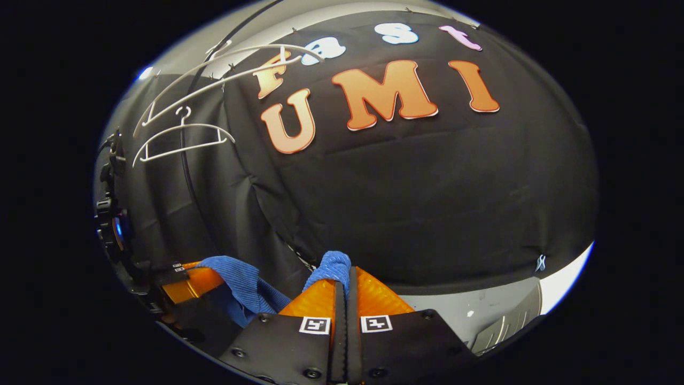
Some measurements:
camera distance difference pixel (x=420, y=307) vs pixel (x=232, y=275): 69.0cm
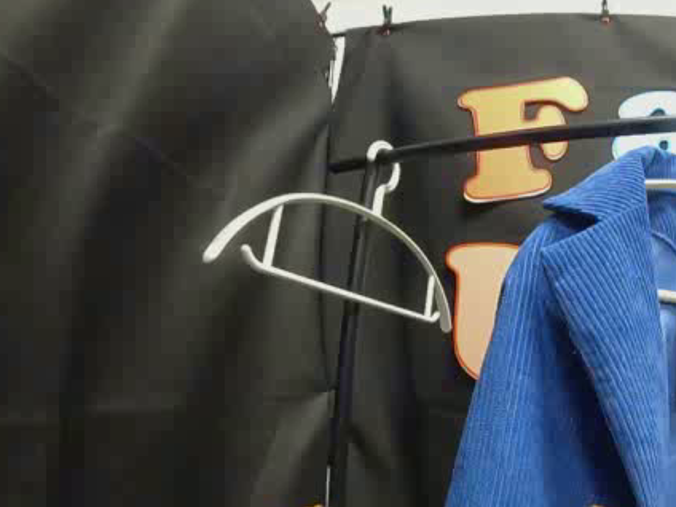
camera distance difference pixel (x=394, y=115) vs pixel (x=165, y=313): 49.4cm
